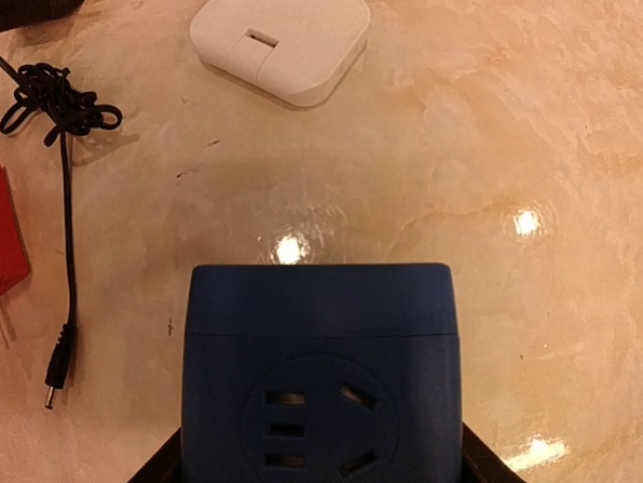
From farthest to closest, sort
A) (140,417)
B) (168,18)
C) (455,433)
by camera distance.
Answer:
(168,18), (140,417), (455,433)

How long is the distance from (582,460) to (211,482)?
0.564 feet

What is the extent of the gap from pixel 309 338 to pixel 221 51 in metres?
0.116

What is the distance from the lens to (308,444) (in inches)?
2.56

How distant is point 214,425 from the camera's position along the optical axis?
2.63 inches

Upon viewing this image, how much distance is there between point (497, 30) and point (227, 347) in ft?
0.611

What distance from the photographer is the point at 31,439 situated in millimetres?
121

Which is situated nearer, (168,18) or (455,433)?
(455,433)

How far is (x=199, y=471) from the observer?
6.4 centimetres

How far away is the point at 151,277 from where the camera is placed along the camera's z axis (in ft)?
0.441

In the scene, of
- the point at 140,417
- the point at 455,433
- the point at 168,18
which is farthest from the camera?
the point at 168,18

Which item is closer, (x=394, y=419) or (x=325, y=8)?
(x=394, y=419)

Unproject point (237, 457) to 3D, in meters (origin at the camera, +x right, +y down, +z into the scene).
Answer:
(-0.016, 0.042, 0.064)

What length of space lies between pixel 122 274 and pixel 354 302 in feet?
0.336

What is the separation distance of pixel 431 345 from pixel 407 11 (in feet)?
0.509

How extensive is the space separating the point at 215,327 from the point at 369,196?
0.086 metres

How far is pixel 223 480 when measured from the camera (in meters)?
0.063

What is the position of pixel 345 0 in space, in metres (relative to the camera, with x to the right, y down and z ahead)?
(0.010, -0.100, 0.136)

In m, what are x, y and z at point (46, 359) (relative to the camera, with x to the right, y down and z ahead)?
(-0.116, 0.050, 0.127)

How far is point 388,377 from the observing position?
69 mm

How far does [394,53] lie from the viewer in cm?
15.1

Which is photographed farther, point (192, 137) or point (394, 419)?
point (192, 137)

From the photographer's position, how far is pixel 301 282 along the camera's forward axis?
0.077 m
